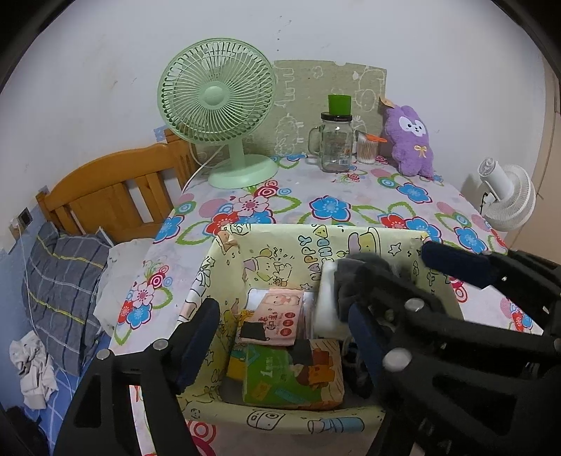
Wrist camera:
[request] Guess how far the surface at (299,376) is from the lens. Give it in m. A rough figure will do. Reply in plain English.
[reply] About 0.13 meters.
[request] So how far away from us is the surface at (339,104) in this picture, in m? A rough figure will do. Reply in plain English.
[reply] It's about 0.38 meters away.
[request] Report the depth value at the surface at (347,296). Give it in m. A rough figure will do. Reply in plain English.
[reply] I'd estimate 0.15 meters.
